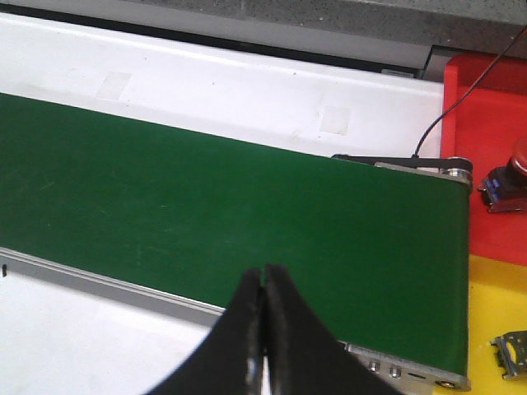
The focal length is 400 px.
- fingertip-nearest of the green conveyor belt seen at (207, 214), the dark-bodied red button seen at (504, 176): The green conveyor belt
